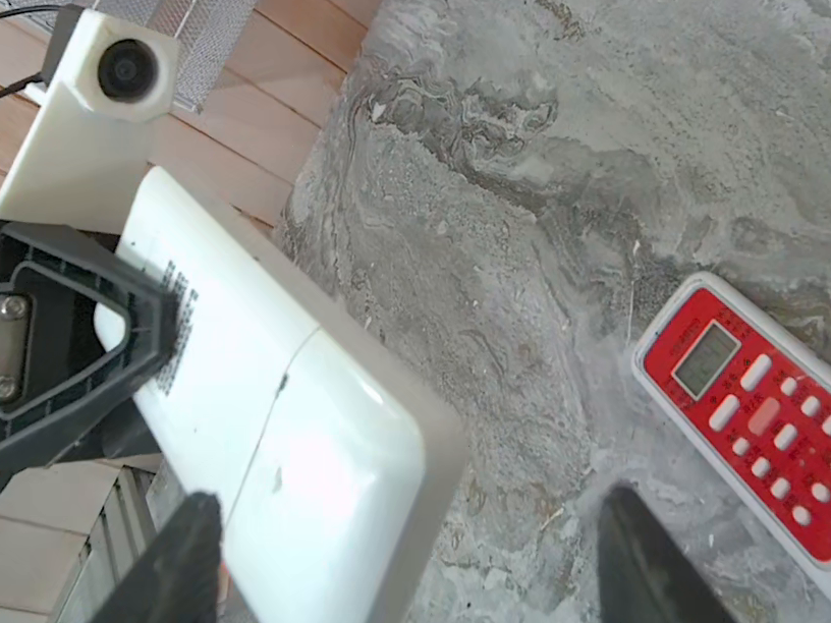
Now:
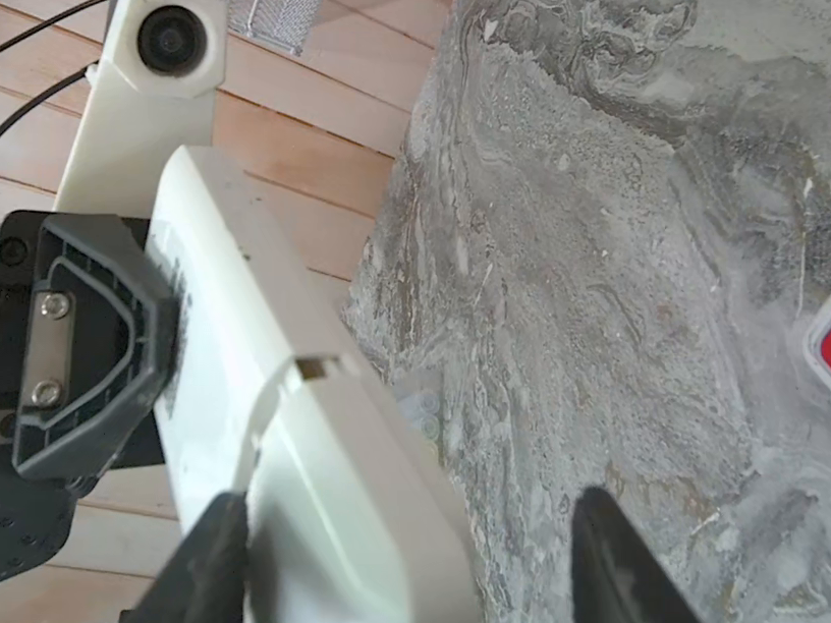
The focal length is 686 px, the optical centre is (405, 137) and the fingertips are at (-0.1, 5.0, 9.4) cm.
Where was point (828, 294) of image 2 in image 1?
[648, 324]
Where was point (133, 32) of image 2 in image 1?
[96, 58]
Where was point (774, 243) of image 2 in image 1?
[611, 290]
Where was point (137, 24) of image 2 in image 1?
[101, 52]
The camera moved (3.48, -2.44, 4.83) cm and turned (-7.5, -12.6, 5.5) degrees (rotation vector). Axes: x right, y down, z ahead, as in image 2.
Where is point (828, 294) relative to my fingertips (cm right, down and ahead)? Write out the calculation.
Same point in image 1: (648, 324)
Lens distortion: small
Without the rotation = (648, 324) rotated by (7.5, 12.6, -5.5) degrees = (841, 212)
Disparity in y = 212 - 294 = -82 px
Pixels from centre = 212 - 137 = 75 px
Depth = (focal length · move down - pixels from centre · move ahead) / disparity = (686 · (-2.44) - 75 · 4.83) / (-82) = (-1673.84 - 362.25) / (-82) = -2036.09 / (-82) = 24.8 cm
Right of the camera ≈ 15.4 cm
Down from the camera ≈ 5.4 cm
Offset = (right, down, depth) - fingertips = (15.4, 5.4, 24.8) - (-0.1, 5.0, 9.4) = (15.5, 0.4, 15.4) cm
If I closed now, would that point be between the fingertips? no
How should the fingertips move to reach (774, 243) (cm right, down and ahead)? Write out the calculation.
Same point in image 1: (611, 290)
Lens distortion: small, but non-square pixels can throw off triangulation
Depth by eye ≈ 26.8 cm
Right of the camera ≈ 14.5 cm
Down from the camera ≈ 3.9 cm
Offset = (right, down, depth) - fingertips = (14.5, 3.9, 26.8) - (-0.1, 5.0, 9.4) = (14.6, -1.1, 17.4) cm
If I closed now, would that point be between the fingertips? no
